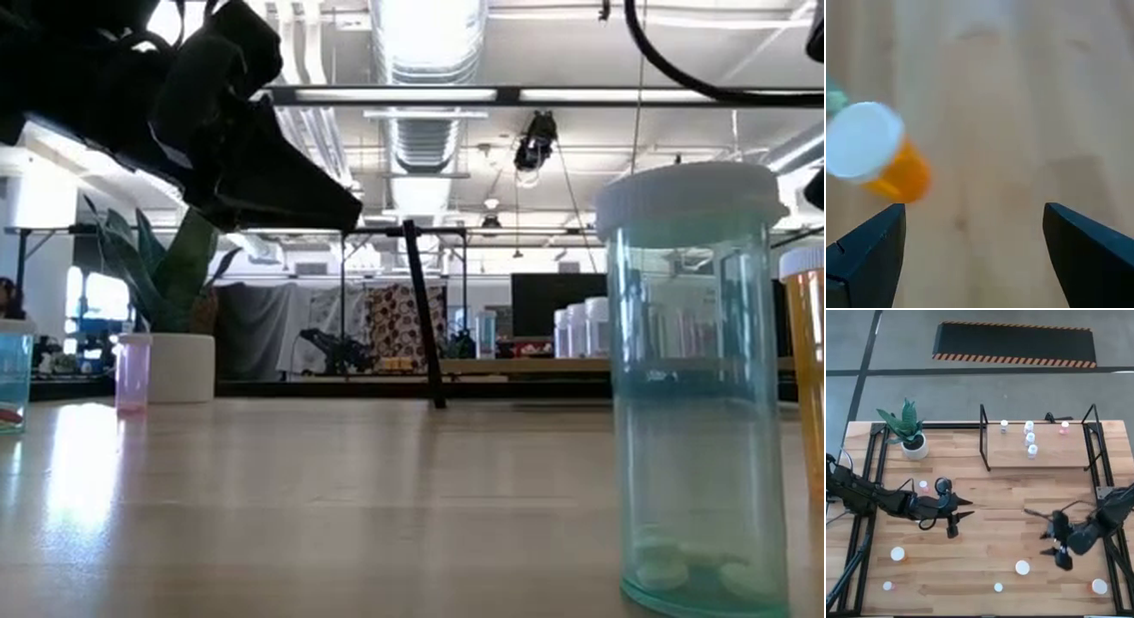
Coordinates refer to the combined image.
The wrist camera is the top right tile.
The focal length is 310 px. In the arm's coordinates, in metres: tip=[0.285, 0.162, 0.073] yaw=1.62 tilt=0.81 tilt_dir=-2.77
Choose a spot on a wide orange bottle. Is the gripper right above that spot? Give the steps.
Wide orange bottle: pixel (880, 161)
Spot straight below the gripper: (1016, 253)
Gap right in the picture ~ -0.055 m
Gap up in the picture ~ 0.038 m
Picture right, in the arm's axes = (cos(yaw), sin(yaw)) = (cos(1.62), sin(1.62)) = (-0.049, 0.999)
Picture up, in the arm's axes = (-sin(yaw), cos(yaw)) = (-0.999, -0.049)
Move = gap right * picture right + gap up * picture up = -0.055 * (-0.049, 0.999) + 0.038 * (-0.999, -0.049) = (-0.035, -0.057) m
New position = tip + move = (0.285, 0.162) + (-0.035, -0.057) = (0.250, 0.105) m
Distance to move = sqrt((-0.035)**2 + (-0.057)**2) = 0.067 m
Lined up (within 0.02 m)? 0.067 >= 0.02, so no
